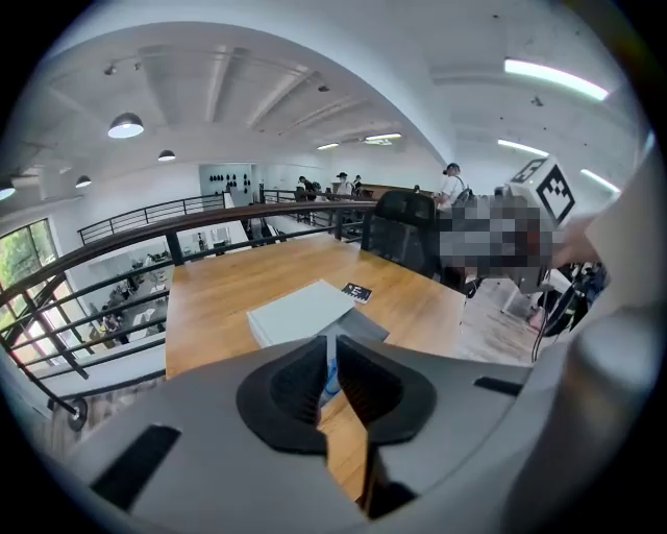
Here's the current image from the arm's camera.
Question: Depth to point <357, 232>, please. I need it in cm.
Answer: around 373.2 centimeters

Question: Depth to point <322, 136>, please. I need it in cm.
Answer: around 492.2 centimeters

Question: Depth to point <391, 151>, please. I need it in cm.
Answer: around 463.3 centimeters

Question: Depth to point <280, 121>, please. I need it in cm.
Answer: around 383.1 centimeters

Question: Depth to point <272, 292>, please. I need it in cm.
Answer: around 54.2 centimeters

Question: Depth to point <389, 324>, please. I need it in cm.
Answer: around 45.1 centimeters

